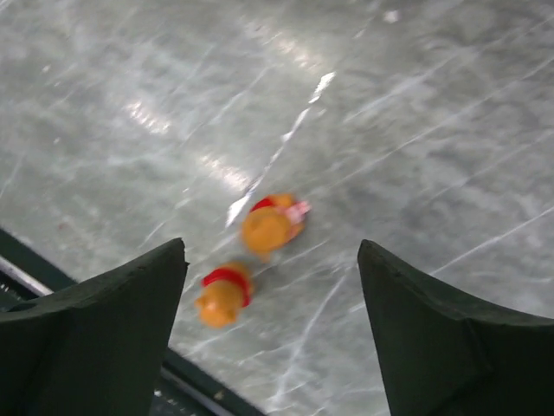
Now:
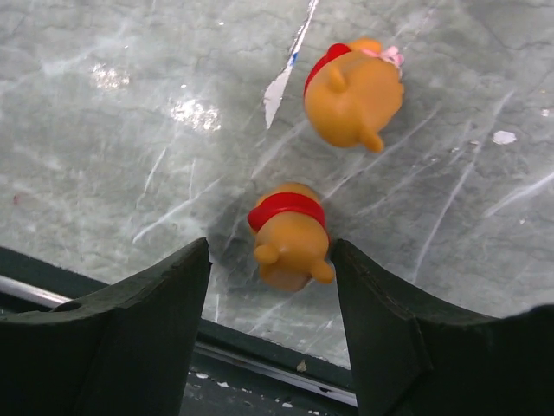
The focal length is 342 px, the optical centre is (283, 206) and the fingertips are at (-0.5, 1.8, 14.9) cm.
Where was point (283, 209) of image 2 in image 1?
[222, 277]
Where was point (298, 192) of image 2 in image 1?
[235, 269]
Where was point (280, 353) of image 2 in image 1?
[204, 379]
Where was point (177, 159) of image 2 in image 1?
[170, 230]
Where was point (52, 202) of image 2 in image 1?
[83, 234]
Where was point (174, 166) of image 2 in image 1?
[166, 233]
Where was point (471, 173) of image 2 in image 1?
[343, 282]
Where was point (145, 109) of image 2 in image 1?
[159, 197]
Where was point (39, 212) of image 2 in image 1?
[71, 239]
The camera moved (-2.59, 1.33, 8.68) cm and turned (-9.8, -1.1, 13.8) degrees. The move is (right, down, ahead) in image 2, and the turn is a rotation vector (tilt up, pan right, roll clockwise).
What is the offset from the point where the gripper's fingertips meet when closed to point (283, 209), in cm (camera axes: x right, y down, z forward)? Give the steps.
In image 1: (222, 277)
Lens distortion: small
Corrected for the turn = (222, 277) rotated by (9.8, 1.1, -13.8) degrees = (241, 229)
Parallax in x = 241 − 283 = -42 px
Pixels from centre = 241 − 283 = -42 px
Depth = (focal length × move right − pixels from centre × move ahead) / parallax = (342 × (-2.59) − (-42) × 8.68) / (-42) = (-885.78 − (-364.56)) / (-42) = -521.22 / (-42) = 12.4 cm
Right of the camera = (x − centre x) × depth / focal length = (283 − 283) × 12.4 / 342 = 0.0 cm
Down from the camera = (y − centre y) × depth / focal length = (209 − 206) × 12.4 / 342 = 0.1 cm
From the fingertips = (right, down, depth) − fingertips = (0.0, 0.1, 12.4) − (-0.5, 1.8, 14.9) = (0.5, -1.7, -2.5) cm
Between the fingers? no
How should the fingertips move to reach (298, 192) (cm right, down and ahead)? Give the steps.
In image 1: (235, 269)
Lens distortion: small
Corrected for the turn = (235, 269) rotated by (9.8, 1.1, -13.8) degrees = (252, 219)
Parallax in x = 252 − 298 = -46 px
Pixels from centre = 252 − 283 = -31 px
Depth = (focal length × move right − pixels from centre × move ahead) / parallax = (342 × (-2.59) − (-31) × 8.68) / (-46) = (-885.78 − (-269.08)) / (-46) = -616.7 / (-46) = 13.4 cm
Right of the camera = (x − centre x) × depth / focal length = (298 − 283) × 13.4 / 342 = 0.6 cm
Down from the camera = (y − centre y) × depth / focal length = (192 − 206) × 13.4 / 342 = -0.5 cm
From the fingertips = (right, down, depth) − fingertips = (0.6, -0.5, 13.4) − (-0.5, 1.8, 14.9) = (1.1, -2.3, -1.5) cm
Between the fingers? no
